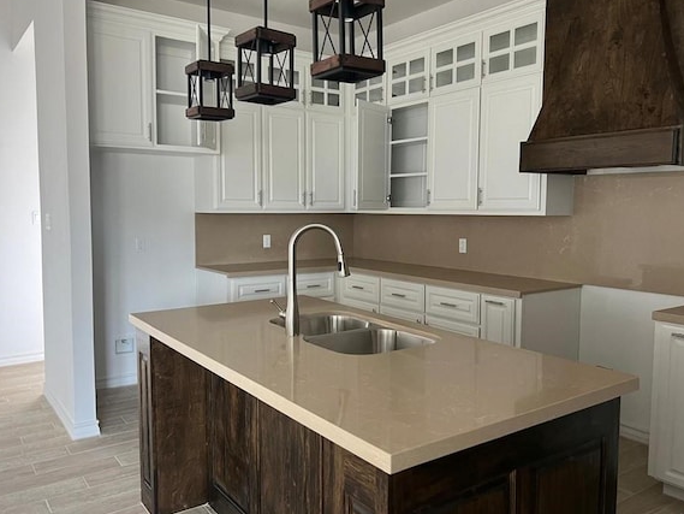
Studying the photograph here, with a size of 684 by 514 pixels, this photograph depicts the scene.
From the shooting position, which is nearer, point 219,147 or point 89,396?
point 89,396

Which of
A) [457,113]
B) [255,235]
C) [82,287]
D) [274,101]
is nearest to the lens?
[274,101]

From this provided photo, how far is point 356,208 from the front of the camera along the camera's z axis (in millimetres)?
4941

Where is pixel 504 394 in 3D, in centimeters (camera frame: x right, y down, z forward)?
(43, 36, 154)

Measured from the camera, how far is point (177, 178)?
181 inches

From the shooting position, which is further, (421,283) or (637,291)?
(421,283)

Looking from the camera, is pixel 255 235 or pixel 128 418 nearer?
pixel 128 418

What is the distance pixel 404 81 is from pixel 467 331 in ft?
6.71

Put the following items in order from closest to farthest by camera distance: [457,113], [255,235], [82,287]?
[82,287], [457,113], [255,235]

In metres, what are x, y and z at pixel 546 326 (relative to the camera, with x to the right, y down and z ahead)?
(1.27, 0.43, 3.60)

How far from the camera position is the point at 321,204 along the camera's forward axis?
4.98m

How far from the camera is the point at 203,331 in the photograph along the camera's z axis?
2279mm

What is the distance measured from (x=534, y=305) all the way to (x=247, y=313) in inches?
72.3

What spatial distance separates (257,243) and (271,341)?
301 cm

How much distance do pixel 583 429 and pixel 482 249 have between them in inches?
112

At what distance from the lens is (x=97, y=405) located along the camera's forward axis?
4025mm

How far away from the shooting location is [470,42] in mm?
3960

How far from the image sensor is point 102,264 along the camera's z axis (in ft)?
14.2

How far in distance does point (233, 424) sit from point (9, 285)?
3.68 metres

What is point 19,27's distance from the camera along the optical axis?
14.8 ft

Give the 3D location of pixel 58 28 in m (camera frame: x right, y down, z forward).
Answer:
(-1.68, -1.35, 3.37)

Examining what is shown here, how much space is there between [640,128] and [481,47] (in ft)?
4.61

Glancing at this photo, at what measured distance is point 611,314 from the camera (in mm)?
3609
